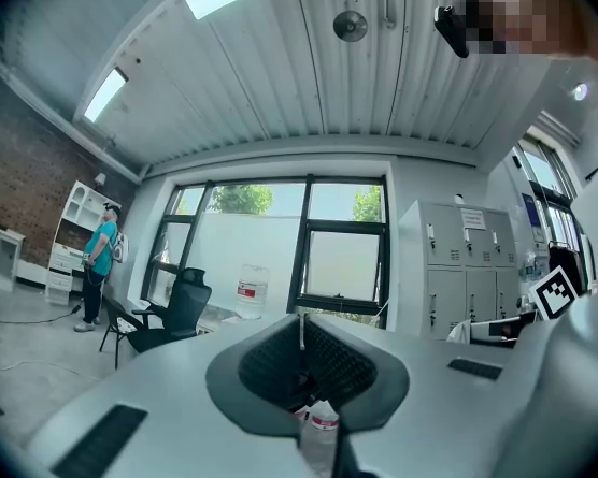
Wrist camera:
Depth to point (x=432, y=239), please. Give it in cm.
90.9 cm.
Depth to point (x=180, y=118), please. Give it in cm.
166.0 cm.
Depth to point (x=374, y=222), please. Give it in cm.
179.2 cm.
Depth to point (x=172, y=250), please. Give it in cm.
252.2 cm.
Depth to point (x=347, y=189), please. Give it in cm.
209.0 cm.
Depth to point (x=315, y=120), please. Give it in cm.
169.1 cm.
